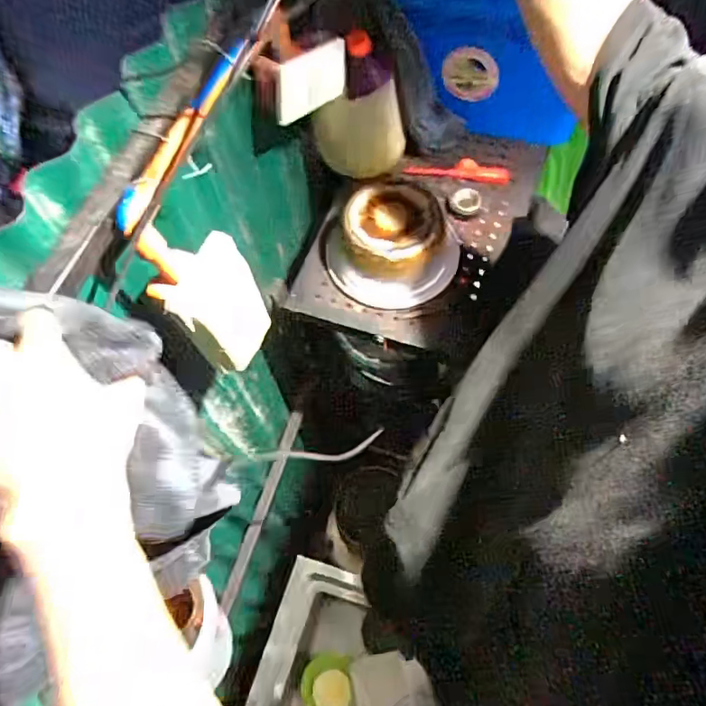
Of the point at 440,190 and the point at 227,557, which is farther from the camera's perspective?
the point at 227,557

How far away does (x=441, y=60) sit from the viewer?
0.776 meters

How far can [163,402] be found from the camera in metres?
0.399

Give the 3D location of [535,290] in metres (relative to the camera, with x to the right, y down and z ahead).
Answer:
(0.165, -0.056, 0.460)

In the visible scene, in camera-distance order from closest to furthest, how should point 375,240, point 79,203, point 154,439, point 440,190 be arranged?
point 154,439, point 79,203, point 375,240, point 440,190

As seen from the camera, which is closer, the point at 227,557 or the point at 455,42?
the point at 455,42

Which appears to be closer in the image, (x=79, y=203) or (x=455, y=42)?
(x=79, y=203)

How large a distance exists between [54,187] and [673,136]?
470 mm

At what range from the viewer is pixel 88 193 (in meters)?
0.466

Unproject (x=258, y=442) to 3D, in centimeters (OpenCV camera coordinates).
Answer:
(-18.8, 18.2, 104.6)

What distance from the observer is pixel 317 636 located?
134.9 cm

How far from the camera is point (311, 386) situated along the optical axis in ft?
3.488

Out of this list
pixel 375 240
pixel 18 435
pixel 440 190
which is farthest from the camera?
pixel 440 190

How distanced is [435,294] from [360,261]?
0.129 metres

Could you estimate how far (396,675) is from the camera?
135.9 centimetres

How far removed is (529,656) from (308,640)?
118.6 centimetres

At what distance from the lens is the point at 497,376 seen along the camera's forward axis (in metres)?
0.480

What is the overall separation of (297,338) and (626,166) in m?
0.680

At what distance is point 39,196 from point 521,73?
70.6 centimetres

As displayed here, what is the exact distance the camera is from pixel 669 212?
1.093ft

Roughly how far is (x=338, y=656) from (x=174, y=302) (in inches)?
47.39

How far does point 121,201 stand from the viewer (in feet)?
1.478

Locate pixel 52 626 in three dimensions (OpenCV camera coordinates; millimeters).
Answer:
(-140, 128, 244)
